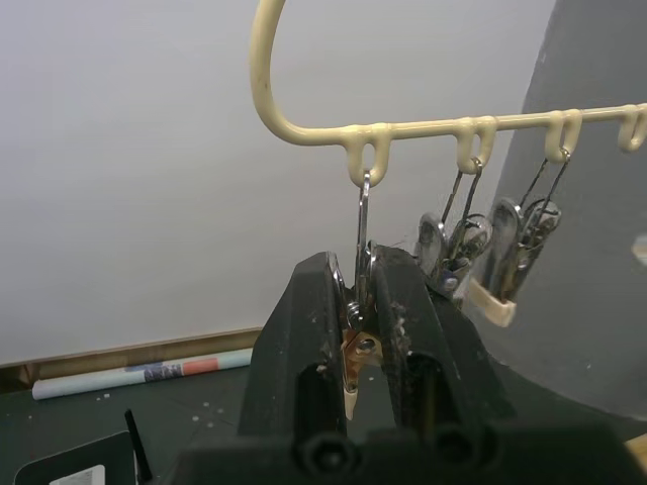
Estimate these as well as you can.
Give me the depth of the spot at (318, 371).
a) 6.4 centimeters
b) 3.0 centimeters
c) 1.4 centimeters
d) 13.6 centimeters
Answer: a
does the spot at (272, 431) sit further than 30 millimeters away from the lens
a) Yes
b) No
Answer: a
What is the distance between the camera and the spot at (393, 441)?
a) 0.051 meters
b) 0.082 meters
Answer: a
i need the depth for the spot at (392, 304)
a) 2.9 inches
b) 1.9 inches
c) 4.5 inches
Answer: a
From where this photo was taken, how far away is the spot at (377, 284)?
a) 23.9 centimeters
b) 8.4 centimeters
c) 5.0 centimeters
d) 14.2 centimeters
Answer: b
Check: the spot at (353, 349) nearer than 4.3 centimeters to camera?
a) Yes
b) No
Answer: b
